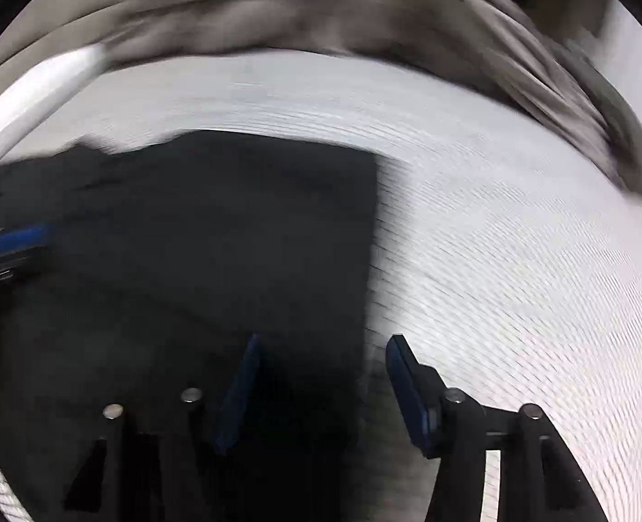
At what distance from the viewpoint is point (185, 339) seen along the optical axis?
0.106m

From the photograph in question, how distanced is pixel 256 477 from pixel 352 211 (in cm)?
14.0

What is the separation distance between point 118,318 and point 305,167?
0.142 metres

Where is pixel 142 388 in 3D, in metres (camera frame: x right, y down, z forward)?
(-0.074, 0.053, 0.090)

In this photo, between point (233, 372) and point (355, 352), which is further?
point (355, 352)

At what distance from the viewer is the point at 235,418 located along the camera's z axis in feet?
0.225

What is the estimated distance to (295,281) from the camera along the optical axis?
12.8cm

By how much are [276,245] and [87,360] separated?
113 millimetres

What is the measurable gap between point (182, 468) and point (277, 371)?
6.5cm

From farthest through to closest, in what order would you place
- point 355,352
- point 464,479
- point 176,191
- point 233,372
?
point 176,191, point 355,352, point 233,372, point 464,479

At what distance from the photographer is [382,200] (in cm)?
17.2

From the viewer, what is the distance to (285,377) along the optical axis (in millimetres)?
104

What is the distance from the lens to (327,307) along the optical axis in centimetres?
12.2

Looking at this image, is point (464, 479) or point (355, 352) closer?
point (464, 479)

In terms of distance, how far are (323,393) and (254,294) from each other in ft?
0.174

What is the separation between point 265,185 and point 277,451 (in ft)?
0.462

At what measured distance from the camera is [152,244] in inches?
5.07

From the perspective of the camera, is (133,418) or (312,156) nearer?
(133,418)

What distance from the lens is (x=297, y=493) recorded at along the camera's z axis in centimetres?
7.6

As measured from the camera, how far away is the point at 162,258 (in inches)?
4.93

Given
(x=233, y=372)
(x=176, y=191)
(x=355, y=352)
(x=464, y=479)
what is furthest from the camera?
(x=176, y=191)

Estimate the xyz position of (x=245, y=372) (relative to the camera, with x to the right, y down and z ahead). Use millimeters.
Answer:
(-26, 37, 86)

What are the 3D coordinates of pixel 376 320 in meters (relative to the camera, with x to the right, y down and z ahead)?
(0.025, 0.026, 0.121)
